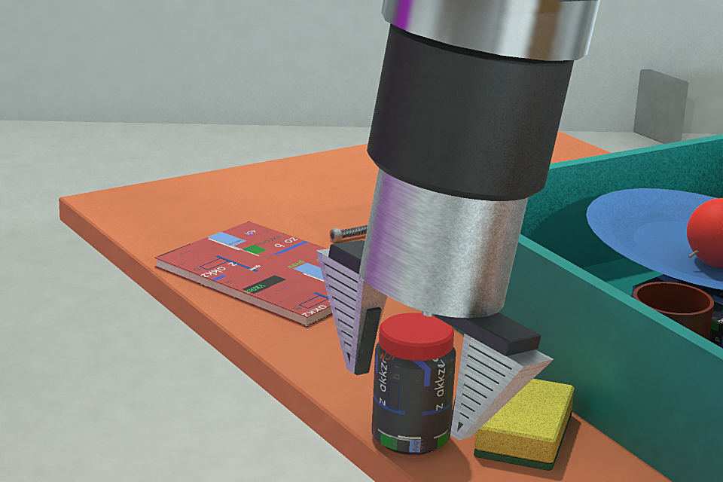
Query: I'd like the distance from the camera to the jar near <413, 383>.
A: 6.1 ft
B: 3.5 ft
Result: B
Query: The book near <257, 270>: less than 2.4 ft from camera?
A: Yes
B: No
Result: B
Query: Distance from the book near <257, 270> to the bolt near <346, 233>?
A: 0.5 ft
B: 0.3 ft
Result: A
